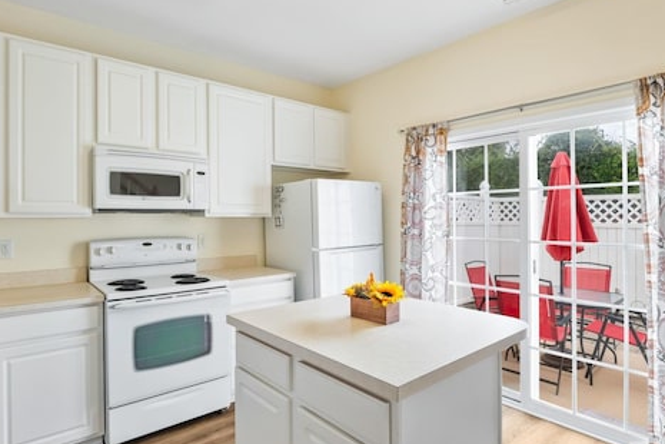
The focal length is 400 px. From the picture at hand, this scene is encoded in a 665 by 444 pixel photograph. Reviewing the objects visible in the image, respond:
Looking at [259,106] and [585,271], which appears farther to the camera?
[259,106]

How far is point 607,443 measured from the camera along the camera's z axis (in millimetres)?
2403

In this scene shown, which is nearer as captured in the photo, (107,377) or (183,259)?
(107,377)

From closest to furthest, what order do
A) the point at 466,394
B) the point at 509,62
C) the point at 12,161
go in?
the point at 466,394 < the point at 12,161 < the point at 509,62

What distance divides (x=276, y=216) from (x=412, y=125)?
1379mm

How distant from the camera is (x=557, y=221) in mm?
2643

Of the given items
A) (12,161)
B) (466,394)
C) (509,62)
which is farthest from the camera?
(509,62)

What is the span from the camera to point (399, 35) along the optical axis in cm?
296

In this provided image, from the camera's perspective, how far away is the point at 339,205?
10.6 ft

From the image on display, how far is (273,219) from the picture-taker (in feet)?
11.4

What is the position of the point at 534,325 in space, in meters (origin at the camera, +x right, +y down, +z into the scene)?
(1.36, 0.70, 2.78)

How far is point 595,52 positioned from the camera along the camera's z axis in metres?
2.41

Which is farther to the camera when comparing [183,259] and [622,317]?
[183,259]

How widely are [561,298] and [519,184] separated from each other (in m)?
0.79

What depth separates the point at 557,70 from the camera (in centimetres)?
257

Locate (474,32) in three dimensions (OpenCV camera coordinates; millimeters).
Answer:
(1013, -1365, 2934)

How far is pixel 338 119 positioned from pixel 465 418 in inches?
119

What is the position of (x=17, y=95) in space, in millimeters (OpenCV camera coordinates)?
(-1790, -719, 2225)

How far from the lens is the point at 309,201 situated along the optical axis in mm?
3131

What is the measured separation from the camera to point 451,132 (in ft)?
10.2

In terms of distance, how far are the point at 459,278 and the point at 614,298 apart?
0.98 metres

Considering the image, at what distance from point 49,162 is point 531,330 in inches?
128

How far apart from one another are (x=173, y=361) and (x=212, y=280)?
0.57 metres
